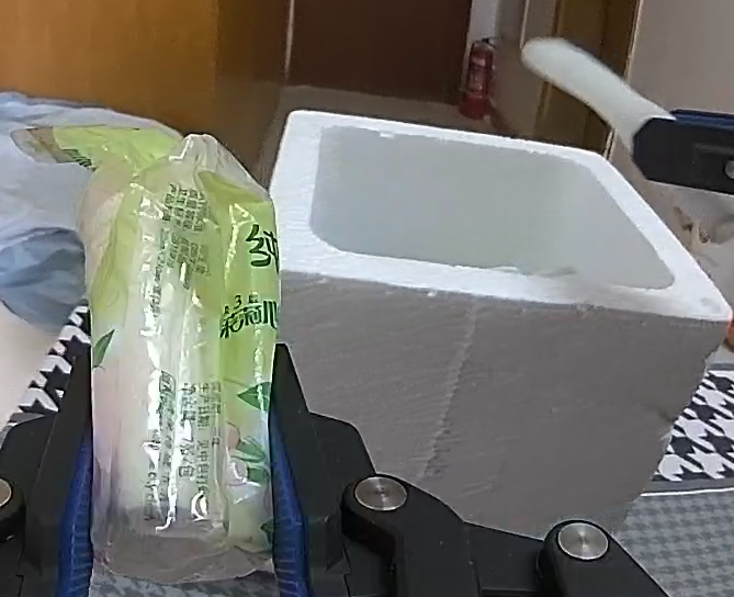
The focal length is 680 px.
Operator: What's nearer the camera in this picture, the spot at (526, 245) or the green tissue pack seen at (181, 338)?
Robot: The green tissue pack seen at (181, 338).
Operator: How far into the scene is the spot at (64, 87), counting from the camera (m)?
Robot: ~1.341m.
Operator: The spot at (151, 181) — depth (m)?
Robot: ~0.111m.
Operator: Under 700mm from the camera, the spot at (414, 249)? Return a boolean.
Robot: True
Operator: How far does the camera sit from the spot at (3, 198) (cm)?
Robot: ~104.4cm.
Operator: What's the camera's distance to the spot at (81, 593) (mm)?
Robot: ~76mm.
